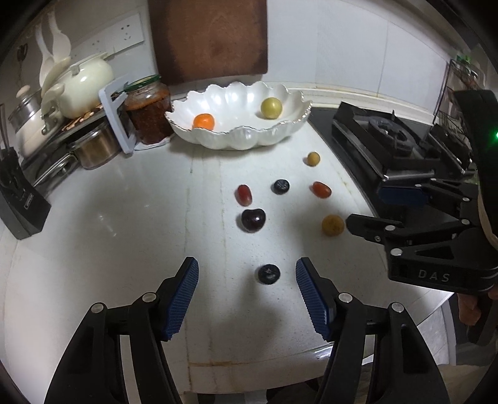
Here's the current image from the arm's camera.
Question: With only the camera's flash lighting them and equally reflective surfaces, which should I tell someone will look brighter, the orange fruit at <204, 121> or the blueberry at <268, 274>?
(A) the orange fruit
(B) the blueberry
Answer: B

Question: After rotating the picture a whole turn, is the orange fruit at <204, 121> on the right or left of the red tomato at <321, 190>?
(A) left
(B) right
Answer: A

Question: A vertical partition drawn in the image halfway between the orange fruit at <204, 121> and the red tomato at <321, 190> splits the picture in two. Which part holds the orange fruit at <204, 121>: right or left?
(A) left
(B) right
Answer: A

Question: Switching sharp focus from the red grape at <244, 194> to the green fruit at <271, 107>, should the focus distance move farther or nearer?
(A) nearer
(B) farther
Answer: B

